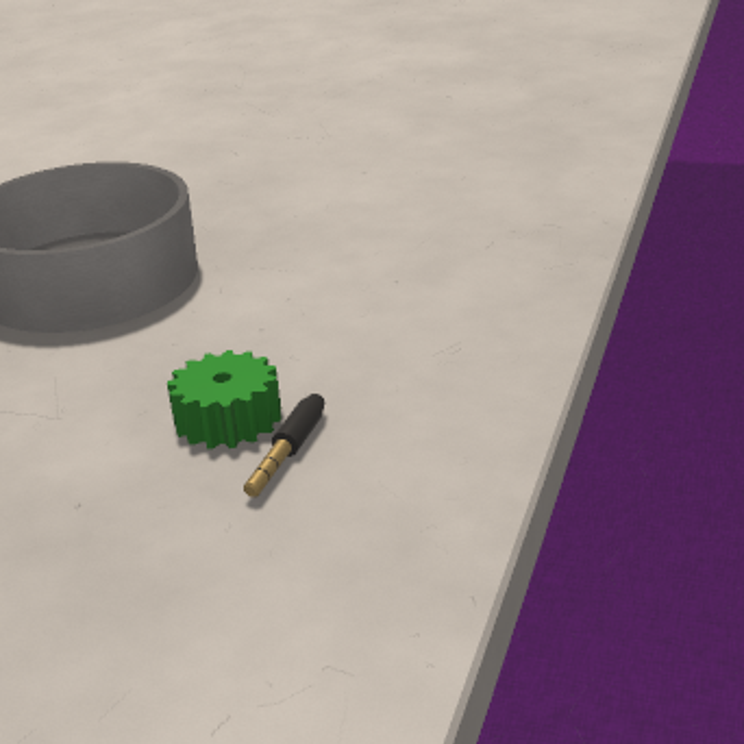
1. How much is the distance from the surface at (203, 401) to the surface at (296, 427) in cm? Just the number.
3.6
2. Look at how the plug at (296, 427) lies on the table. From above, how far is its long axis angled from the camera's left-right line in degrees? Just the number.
70
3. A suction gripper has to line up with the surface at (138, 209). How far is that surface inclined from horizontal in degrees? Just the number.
89
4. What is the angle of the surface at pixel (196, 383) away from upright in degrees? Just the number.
90
